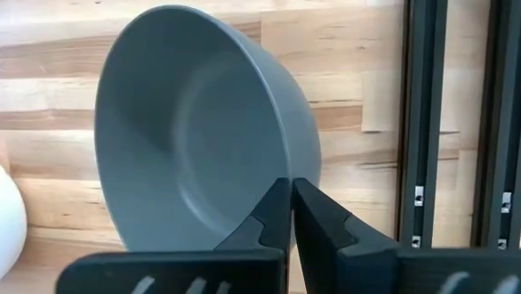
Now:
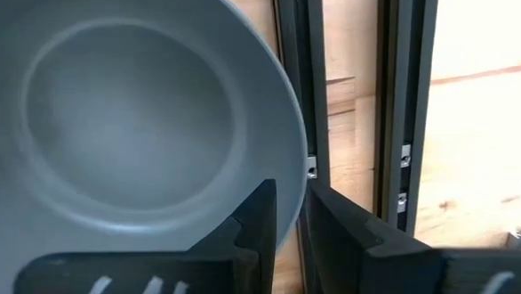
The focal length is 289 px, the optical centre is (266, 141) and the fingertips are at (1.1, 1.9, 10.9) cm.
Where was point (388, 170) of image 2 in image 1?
[488, 215]
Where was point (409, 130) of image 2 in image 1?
[510, 179]
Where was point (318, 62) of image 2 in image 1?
[435, 115]
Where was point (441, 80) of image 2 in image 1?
out of view
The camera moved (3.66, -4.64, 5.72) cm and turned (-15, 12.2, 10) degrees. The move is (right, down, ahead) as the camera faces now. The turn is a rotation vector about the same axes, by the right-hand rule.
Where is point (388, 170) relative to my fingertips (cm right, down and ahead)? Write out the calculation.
In image 1: (488, 215)
Lens distortion: small
With the camera's turn undone = (488, 215) rotated by (15, -12.2, -10) degrees = (402, 105)
Parallax in y = 105 - 170 = -65 px
Pixels from centre = 105 - 141 = -36 px
Depth = (focal length * move down - pixels from centre * move ahead) / parallax = (289 * (-4.64) - (-36) * 5.72) / (-65) = (-1340.96 - (-205.92)) / (-65) = -1135.04 / (-65) = 17.5 cm
Right of the camera = (x - centre x) * depth / focal length = (388 - 266) * 17.5 / 289 = 7.4 cm
Down from the camera = (y - centre y) * depth / focal length = (170 - 141) * 17.5 / 289 = 1.8 cm
Offset = (right, down, depth) - fingertips = (7.4, 1.8, 17.5) - (1.1, 1.9, 10.9) = (6.3, -0.1, 6.6) cm
Between the fingers? no
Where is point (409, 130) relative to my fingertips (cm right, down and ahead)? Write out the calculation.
In image 1: (510, 179)
Lens distortion: small
With the camera's turn undone = (510, 179) rotated by (15, -12.2, -10) degrees = (419, 70)
Parallax in y = 70 - 130 = -60 px
Pixels from centre = 70 - 141 = -71 px
Depth = (focal length * move down - pixels from centre * move ahead) / parallax = (289 * (-4.64) - (-71) * 5.72) / (-60) = (-1340.96 - (-406.12)) / (-60) = -934.84 / (-60) = 15.6 cm
Right of the camera = (x - centre x) * depth / focal length = (409 - 266) * 15.6 / 289 = 7.7 cm
Down from the camera = (y - centre y) * depth / focal length = (130 - 141) * 15.6 / 289 = -0.6 cm
Offset = (right, down, depth) - fingertips = (7.7, -0.6, 15.6) - (1.1, 1.9, 10.9) = (6.6, -2.5, 4.7) cm
Between the fingers? no
